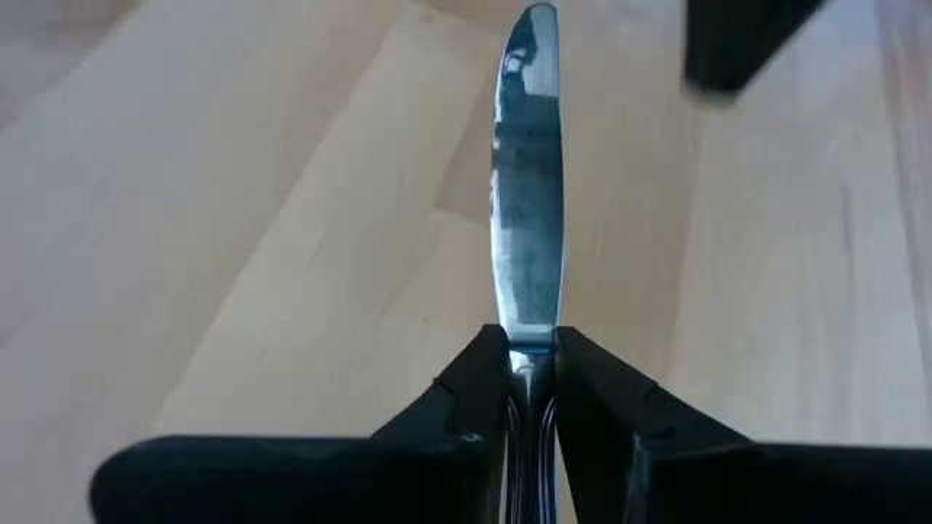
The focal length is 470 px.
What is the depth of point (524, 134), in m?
0.111
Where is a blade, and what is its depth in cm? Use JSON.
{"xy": [529, 143], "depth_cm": 11.0}
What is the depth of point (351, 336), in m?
0.147
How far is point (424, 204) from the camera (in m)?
0.171
